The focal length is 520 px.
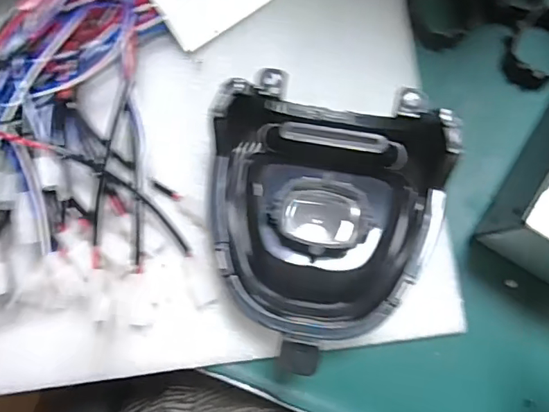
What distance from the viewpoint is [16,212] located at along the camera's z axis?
0.967ft

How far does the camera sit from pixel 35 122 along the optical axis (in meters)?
0.30

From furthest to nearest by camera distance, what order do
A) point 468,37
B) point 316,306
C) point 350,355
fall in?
point 468,37 > point 350,355 > point 316,306

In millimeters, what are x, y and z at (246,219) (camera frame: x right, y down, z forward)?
(-16, 8, 296)

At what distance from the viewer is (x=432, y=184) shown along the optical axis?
11.02 inches

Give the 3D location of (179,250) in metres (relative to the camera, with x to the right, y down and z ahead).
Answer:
(-0.058, 0.027, 0.315)

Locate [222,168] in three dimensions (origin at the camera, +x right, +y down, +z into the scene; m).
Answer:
(-0.029, -0.021, 0.290)

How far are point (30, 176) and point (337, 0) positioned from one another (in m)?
0.23

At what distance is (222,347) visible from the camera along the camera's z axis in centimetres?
31.5

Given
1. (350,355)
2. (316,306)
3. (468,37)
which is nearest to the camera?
(316,306)

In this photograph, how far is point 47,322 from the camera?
322 mm

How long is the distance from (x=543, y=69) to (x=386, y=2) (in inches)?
4.28

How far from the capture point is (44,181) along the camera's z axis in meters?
0.29

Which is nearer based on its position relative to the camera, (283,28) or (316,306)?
(316,306)

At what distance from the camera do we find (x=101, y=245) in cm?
30.2

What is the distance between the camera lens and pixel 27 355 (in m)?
0.32

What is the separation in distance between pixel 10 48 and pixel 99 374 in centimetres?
19.7

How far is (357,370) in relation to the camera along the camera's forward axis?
0.31 meters

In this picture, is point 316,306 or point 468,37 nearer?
point 316,306

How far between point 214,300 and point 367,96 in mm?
165

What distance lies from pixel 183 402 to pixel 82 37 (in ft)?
0.96

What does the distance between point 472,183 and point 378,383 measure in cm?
14.1

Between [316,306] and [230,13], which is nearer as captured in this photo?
[316,306]
